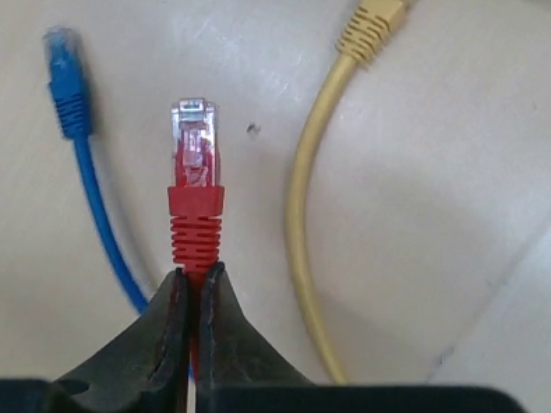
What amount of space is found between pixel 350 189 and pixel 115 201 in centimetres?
8.9

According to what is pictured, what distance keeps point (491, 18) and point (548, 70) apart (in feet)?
0.080

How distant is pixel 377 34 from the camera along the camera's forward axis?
18.3cm

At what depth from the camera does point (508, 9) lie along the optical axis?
0.184 meters

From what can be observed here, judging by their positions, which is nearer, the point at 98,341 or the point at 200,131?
the point at 200,131

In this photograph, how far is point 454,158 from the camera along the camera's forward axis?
18.9 centimetres

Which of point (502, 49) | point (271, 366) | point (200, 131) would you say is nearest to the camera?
point (271, 366)

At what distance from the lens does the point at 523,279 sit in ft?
0.616

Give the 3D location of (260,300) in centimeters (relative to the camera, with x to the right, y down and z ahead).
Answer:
(-0.6, 3.4, 20.2)

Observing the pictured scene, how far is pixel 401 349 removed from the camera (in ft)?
0.639

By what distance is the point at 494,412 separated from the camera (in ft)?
0.113

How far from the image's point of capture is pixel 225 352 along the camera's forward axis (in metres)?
0.088

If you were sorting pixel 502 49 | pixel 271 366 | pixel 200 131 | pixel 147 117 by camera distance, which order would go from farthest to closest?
pixel 147 117 → pixel 502 49 → pixel 200 131 → pixel 271 366

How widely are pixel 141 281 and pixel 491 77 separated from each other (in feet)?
0.467

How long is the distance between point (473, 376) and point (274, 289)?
73 mm

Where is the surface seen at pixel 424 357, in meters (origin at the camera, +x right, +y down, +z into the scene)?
(0.051, 0.052, 0.194)

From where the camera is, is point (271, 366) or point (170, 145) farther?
point (170, 145)

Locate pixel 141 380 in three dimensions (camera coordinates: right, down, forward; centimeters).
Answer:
(-1.9, 2.4, 7.6)

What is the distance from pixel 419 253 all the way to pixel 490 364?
0.044m

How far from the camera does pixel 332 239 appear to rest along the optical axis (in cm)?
19.7

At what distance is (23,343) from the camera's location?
21.9cm

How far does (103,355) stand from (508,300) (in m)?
0.146

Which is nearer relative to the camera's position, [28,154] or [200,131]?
[200,131]
